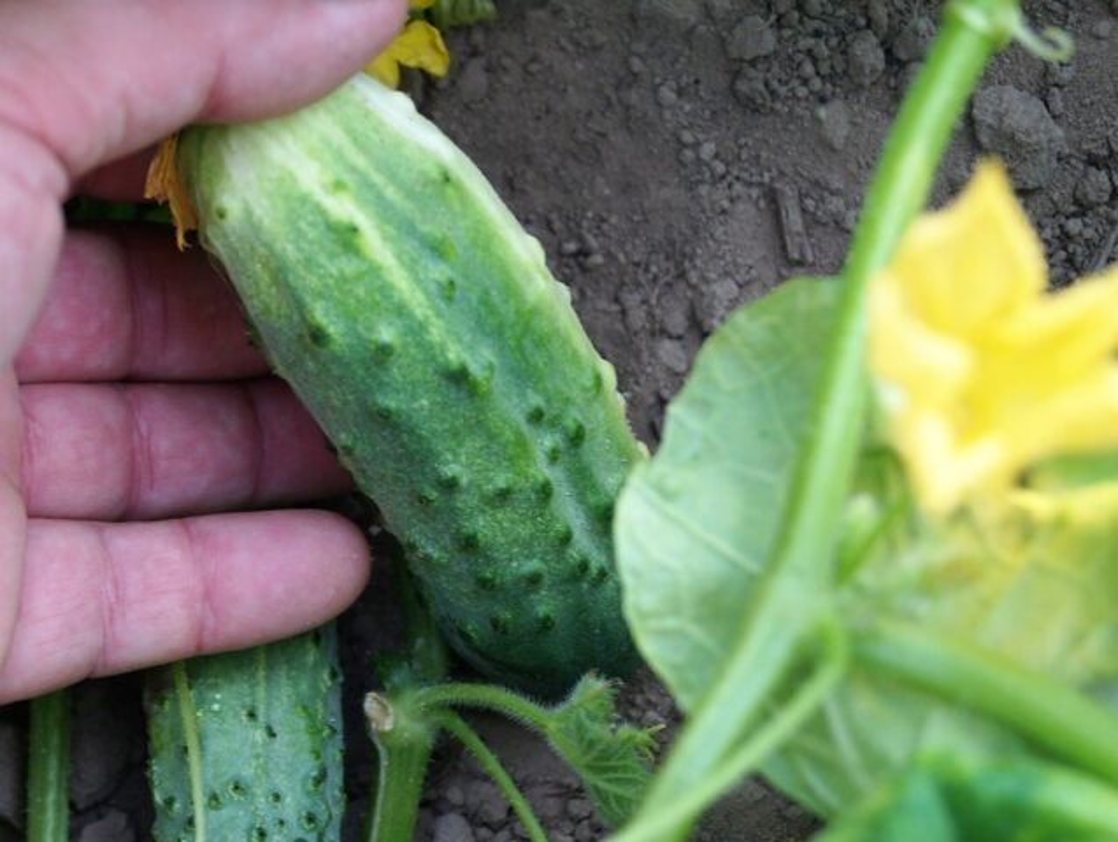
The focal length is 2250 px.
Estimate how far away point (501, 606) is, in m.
0.385
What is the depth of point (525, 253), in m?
0.366
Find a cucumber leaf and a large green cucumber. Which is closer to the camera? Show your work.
Cucumber leaf: pixel (720, 483), depth ≈ 29.7 cm
Large green cucumber: pixel (436, 367), depth ≈ 35.8 cm
Comparison: 29.7 < 35.8
Closer: cucumber leaf
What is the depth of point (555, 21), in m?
0.439
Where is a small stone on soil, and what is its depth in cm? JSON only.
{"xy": [1018, 134], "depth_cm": 43.3}
